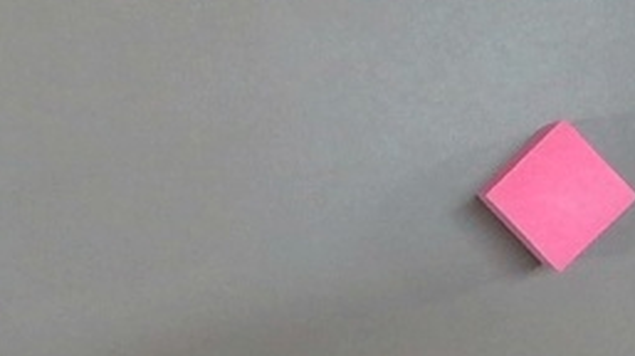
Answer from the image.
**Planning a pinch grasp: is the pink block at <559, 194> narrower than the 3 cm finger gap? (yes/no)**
no

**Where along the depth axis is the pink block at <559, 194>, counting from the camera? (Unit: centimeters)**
51.4 cm

